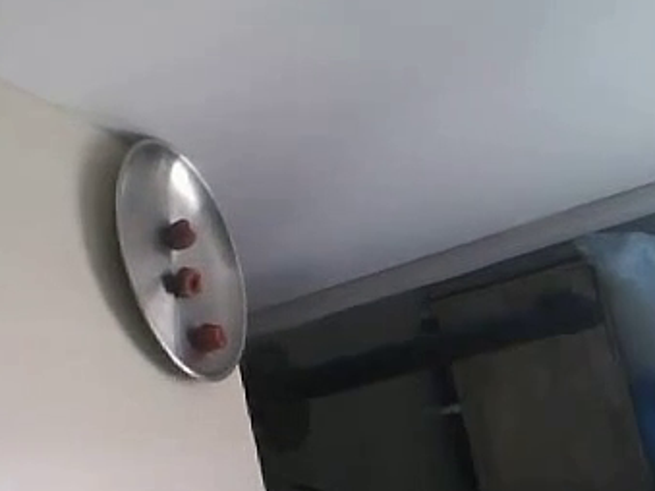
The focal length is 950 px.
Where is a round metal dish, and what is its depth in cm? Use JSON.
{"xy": [159, 190], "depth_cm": 80.5}
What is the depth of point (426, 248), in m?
1.340
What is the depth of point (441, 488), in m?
3.590
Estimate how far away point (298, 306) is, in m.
1.457
